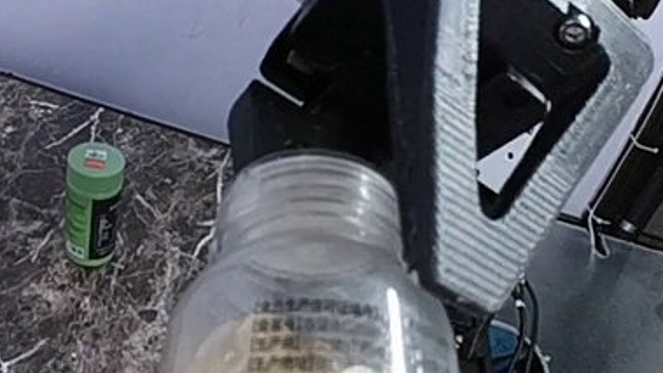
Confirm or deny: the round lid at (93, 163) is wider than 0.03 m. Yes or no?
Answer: Yes.
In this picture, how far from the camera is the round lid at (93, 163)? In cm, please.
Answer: 48
